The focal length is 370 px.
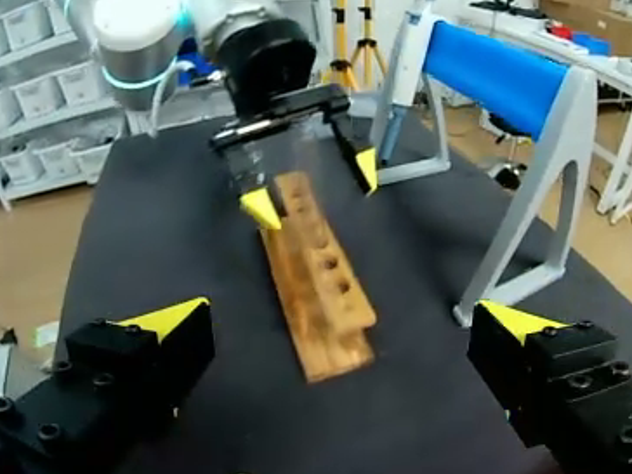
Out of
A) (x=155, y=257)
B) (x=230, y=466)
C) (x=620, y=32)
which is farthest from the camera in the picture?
(x=620, y=32)

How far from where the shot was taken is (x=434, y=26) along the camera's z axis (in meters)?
0.371

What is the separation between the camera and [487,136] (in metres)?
2.244

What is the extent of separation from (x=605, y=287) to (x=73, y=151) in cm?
223.7

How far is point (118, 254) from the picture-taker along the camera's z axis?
0.486 meters

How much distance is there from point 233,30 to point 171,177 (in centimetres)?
39.3

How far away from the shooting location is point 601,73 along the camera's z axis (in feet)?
4.100

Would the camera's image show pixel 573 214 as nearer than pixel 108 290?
Yes

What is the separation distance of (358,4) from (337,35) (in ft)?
2.212

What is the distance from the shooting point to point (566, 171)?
0.286 m

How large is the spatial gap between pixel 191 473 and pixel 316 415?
0.132 meters

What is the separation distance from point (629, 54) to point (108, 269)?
12.356 ft

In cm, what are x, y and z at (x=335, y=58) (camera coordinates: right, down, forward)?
(9.9, -96.6, 182.2)

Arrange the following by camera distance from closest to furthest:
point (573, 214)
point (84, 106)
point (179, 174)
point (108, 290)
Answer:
point (573, 214), point (108, 290), point (179, 174), point (84, 106)

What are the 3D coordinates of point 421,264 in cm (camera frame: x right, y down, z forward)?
(13.0, 3.7, 44.5)

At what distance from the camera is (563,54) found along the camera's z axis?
4.659 ft

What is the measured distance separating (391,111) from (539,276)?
0.296m

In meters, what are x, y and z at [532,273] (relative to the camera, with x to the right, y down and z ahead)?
(0.261, 0.054, 0.392)

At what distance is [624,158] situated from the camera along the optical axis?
131.0cm

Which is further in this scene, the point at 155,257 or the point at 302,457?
the point at 155,257

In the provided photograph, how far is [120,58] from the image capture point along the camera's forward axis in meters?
0.325

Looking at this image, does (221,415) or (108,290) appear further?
(108,290)

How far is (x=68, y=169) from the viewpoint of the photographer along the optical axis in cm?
183.4
